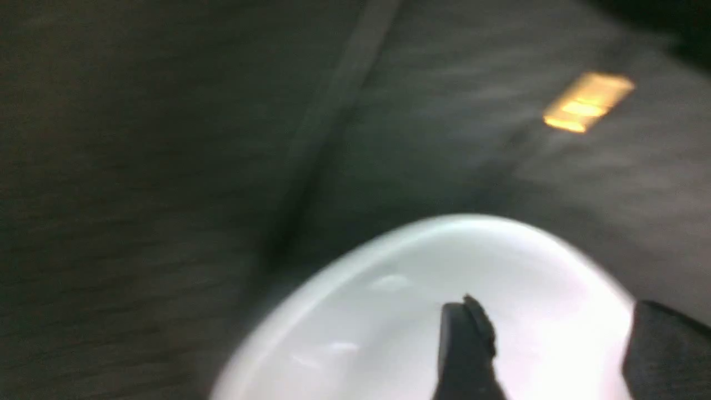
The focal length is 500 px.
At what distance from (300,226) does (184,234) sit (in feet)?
0.145

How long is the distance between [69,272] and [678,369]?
0.198 meters

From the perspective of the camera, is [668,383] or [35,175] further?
[35,175]

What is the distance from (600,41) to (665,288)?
0.081 meters

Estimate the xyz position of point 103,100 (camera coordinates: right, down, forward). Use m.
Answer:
(-0.099, -0.041, 0.190)

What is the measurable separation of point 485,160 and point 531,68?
0.106ft

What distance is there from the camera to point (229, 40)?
0.593 ft

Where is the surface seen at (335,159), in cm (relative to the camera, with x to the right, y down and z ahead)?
(-1.1, -1.8, 17.7)

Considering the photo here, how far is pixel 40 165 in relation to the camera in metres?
0.195

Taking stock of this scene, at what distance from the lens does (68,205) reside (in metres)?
0.193

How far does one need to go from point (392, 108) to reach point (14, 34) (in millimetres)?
152

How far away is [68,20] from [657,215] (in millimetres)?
220

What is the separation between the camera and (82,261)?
193mm

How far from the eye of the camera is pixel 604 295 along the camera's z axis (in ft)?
0.523

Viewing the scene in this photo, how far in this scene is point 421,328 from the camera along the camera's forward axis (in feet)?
0.552

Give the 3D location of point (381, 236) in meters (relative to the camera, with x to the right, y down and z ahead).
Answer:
(0.005, 0.010, 0.175)

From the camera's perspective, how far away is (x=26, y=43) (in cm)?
19.5

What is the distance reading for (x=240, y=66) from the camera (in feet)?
0.593

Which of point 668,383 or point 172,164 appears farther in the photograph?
point 172,164

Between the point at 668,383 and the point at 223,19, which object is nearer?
the point at 668,383

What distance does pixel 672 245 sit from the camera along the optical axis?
0.160m
